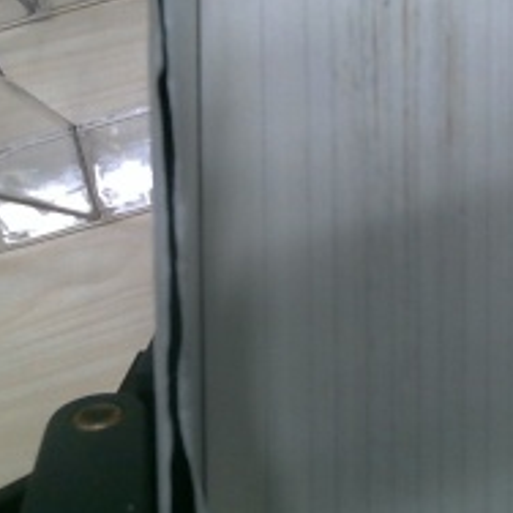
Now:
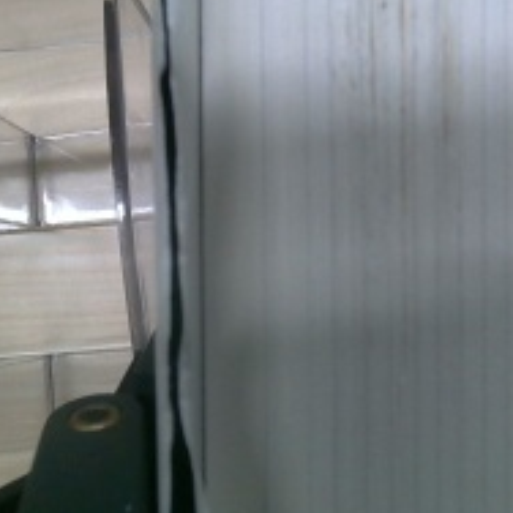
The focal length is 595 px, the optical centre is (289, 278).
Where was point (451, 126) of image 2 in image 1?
moved
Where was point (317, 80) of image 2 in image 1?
moved
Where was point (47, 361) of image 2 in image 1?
[72, 141]
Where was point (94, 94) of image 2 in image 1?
out of view
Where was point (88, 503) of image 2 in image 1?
on the gripper
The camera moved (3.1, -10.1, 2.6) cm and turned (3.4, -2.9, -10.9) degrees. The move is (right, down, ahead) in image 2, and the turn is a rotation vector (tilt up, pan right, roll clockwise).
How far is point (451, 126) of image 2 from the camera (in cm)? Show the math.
Match in image 1: it moved, so can't triangulate
Estimated depth ≈ 6.2 cm
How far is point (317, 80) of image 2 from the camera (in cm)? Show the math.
Match in image 1: it moved, so can't triangulate
Estimated depth ≈ 6.3 cm
